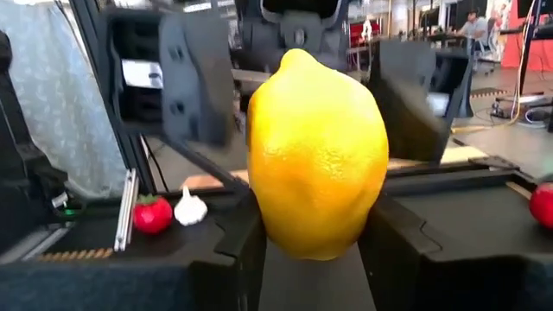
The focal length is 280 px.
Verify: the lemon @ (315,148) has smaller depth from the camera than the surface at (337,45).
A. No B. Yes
B

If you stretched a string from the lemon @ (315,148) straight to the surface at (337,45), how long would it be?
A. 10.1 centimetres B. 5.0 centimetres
A

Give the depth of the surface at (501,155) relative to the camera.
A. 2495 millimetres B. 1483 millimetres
A

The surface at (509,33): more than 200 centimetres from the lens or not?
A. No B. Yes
B

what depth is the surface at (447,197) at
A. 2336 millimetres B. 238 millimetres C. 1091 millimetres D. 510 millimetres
D

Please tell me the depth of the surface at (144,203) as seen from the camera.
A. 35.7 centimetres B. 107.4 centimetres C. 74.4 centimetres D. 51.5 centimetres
D

